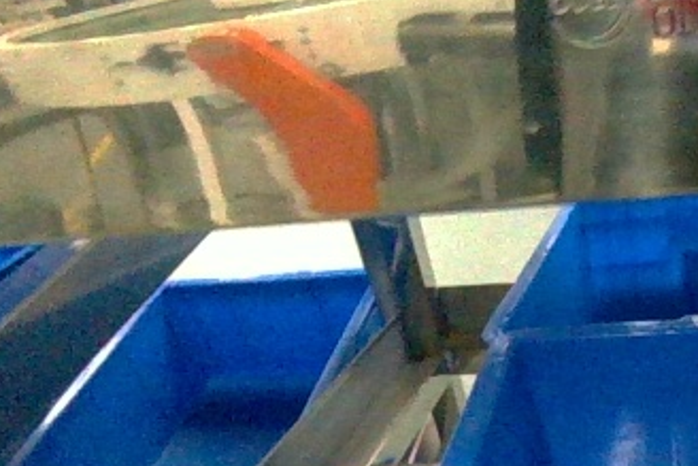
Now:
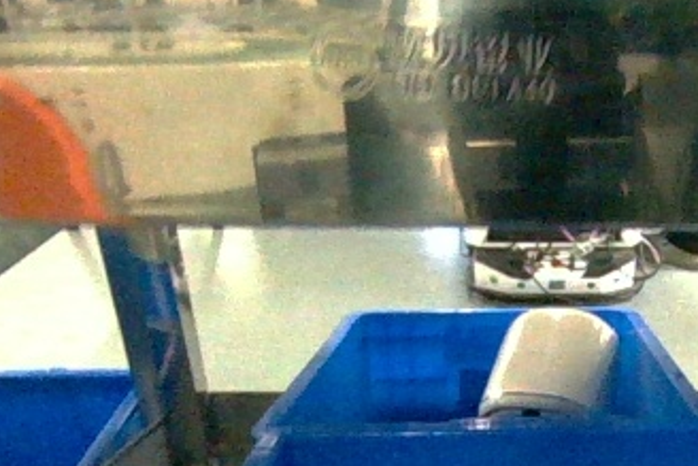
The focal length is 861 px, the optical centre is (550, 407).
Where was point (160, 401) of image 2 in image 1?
[394, 298]
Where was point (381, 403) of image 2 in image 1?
[604, 291]
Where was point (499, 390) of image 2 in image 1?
out of view
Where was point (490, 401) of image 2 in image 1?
out of view
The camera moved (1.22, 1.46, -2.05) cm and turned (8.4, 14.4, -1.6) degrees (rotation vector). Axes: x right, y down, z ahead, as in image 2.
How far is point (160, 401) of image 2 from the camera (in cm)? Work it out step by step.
In image 1: (394, 298)
Lens distortion: small
Without the rotation = (394, 298) rotated by (-8.4, -14.4, 1.6) degrees = (158, 414)
Parallax in y = 414 - 401 = 13 px
Pixels from centre = 414 - 407 = 7 px
Depth = (focal length · move down - pixels from centre · move ahead) / parallax = (861 · 1.46 - 7 · (-2.05)) / 13 = (1257.06 - (-14.35)) / 13 = 1271.41 / 13 = 97.8 cm
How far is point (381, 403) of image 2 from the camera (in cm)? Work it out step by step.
In image 1: (604, 291)
Lens distortion: small
Without the rotation = (604, 291) rotated by (-8.4, -14.4, 1.6) degrees = (387, 416)
Parallax in y = 416 - 403 = 13 px
Pixels from centre = 416 - 407 = 9 px
Depth = (focal length · move down - pixels from centre · move ahead) / parallax = (861 · 1.46 - 9 · (-2.05)) / 13 = (1257.06 - (-18.45)) / 13 = 1275.51 / 13 = 98.1 cm
